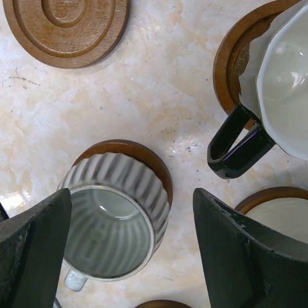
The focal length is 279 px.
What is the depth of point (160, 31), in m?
0.239
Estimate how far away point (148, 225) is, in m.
0.202
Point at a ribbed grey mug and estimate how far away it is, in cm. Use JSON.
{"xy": [114, 185], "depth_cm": 20.0}
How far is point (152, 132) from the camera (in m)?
0.269
